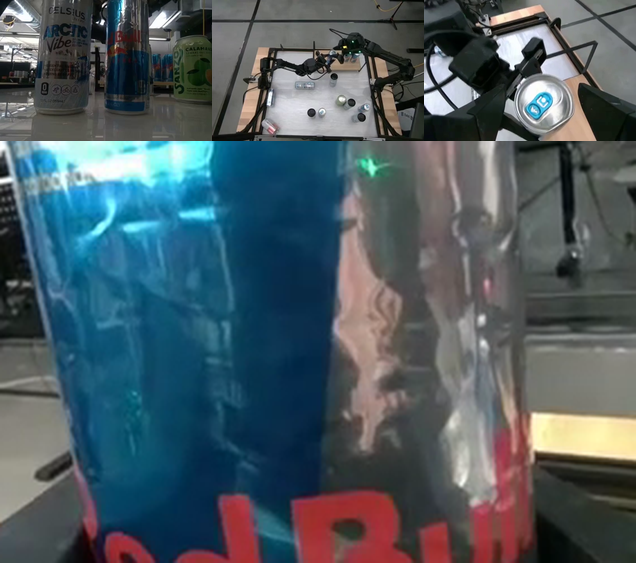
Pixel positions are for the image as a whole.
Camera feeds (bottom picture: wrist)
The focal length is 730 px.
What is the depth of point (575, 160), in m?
3.433
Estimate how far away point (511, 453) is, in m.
0.068
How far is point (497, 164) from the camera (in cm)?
6.2
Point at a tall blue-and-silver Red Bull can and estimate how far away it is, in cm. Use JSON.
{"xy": [269, 370], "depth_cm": 6.2}
